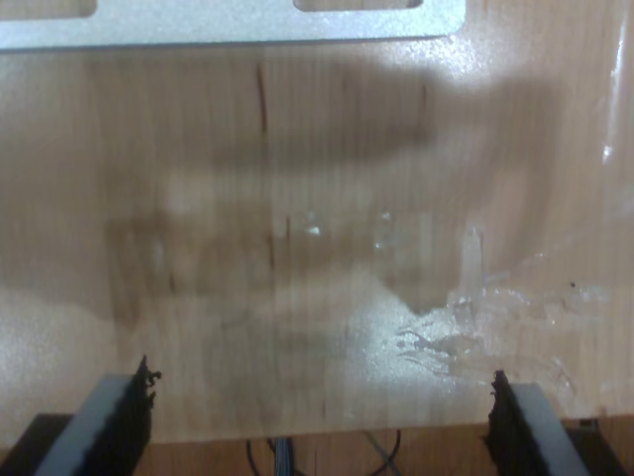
Tell me the distance from the camera to the point at (x=454, y=89). Measure in meters. Number only. -> 0.170
How far is the point at (x=616, y=65) from me, looking through this camera (meters)? Number only. -> 0.171
What depth would a depth sensor at the camera report for the point at (x=97, y=106) (meters)? Number only. -> 0.163
Estimate the distance that separates the point at (x=611, y=228) and the point at (x=483, y=63). Measure in meters. Number only. -> 0.065
distance camera the point at (x=483, y=63)
Measure in meters. Number only. -> 0.168
Camera-to-point at (x=617, y=198) range (meters)? Number only. -> 0.183
